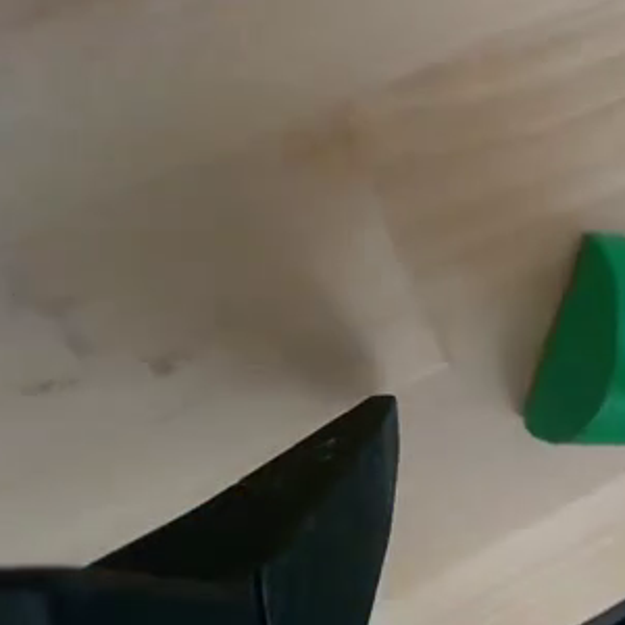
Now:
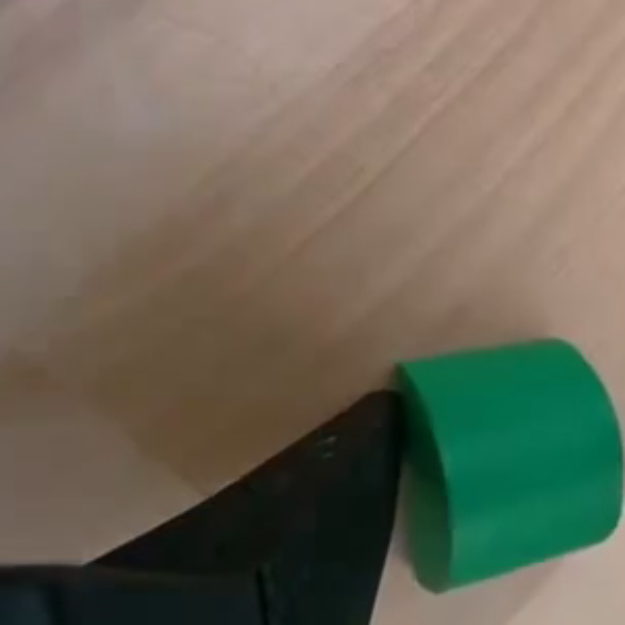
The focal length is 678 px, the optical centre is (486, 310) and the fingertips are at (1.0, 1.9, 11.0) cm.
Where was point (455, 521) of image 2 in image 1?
[611, 384]
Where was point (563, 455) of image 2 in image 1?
out of view
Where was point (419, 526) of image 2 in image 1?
[563, 378]
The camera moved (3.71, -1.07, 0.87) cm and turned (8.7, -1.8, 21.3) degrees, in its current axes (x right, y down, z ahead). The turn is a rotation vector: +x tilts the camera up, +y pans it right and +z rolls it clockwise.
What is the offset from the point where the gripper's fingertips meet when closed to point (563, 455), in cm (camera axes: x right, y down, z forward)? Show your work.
In image 1: out of view, so can't triangulate
Depth ~ 10.1 cm
Right of the camera = (x - centre x) * depth / focal length = (563 - 486) * 10.1 / 678 = 1.1 cm
Down from the camera = (y - centre y) * depth / focal length = (455 - 310) * 10.1 / 678 = 2.2 cm
Offset = (right, down, depth) - fingertips = (1.1, 2.2, 10.1) - (1.0, 1.9, 11.0) = (0.1, 0.3, -0.9) cm
If I closed now, would that point be between the fingertips? yes
